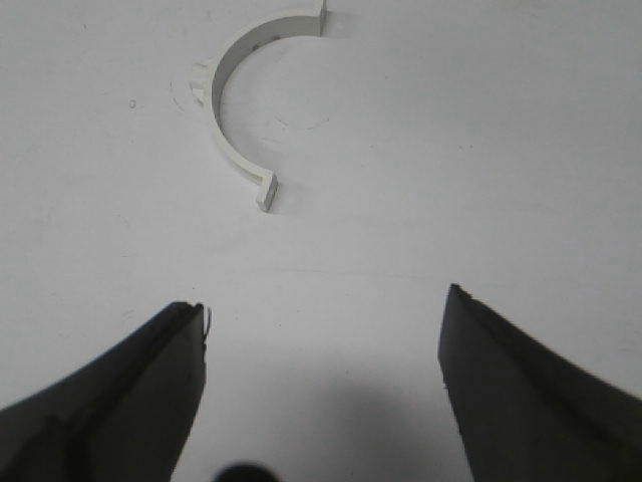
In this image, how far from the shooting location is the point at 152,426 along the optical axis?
0.287 feet

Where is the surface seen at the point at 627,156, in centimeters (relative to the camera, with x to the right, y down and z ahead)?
(19.2, -3.9, 31.2)

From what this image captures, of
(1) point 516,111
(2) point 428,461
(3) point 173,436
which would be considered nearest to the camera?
(3) point 173,436

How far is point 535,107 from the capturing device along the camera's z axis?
0.323m

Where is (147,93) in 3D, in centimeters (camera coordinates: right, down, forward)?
(-11.9, -8.5, 33.7)

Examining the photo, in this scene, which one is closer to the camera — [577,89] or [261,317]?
[261,317]

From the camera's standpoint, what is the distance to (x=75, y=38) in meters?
0.351

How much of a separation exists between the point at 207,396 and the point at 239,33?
232mm

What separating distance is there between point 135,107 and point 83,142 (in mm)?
41

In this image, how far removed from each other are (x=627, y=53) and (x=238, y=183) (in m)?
0.273

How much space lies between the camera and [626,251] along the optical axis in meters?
0.296

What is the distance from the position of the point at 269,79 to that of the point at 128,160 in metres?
0.108

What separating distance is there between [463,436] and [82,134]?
1.022ft

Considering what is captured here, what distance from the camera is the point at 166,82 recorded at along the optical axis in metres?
0.339

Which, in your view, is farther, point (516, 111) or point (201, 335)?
point (516, 111)

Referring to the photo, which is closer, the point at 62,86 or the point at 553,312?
the point at 553,312

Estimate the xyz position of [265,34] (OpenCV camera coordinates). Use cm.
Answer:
(-3.9, -12.8, 34.3)

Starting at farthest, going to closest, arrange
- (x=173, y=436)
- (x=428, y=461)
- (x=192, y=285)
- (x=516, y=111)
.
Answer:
(x=516, y=111), (x=192, y=285), (x=428, y=461), (x=173, y=436)

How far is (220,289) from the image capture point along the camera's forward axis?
0.983 feet

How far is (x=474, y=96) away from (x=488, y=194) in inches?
2.67

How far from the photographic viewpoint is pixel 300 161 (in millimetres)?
320

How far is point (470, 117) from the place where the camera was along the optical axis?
0.323 metres

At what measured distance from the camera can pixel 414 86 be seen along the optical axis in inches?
13.04
